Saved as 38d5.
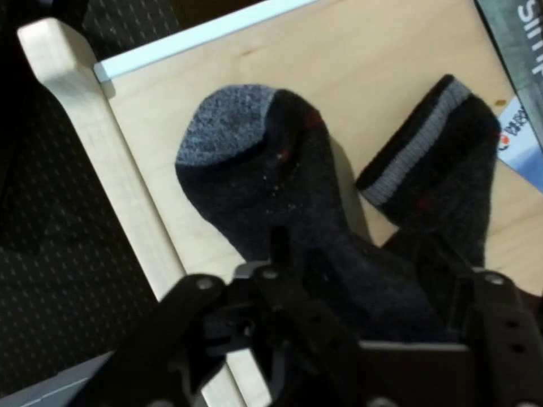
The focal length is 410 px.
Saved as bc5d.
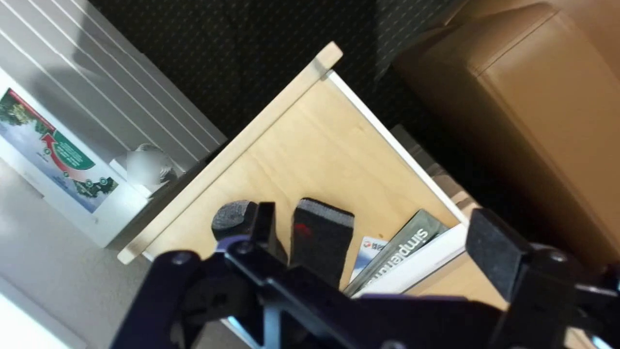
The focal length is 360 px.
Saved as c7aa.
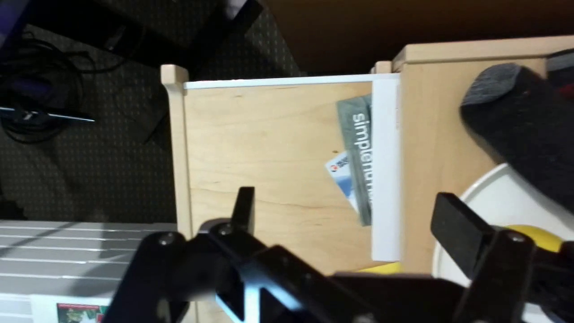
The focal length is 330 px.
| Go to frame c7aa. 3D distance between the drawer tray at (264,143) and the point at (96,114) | 1.054 m |
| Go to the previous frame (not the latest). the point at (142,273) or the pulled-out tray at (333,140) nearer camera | the pulled-out tray at (333,140) |
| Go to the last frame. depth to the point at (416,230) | 0.363 m |
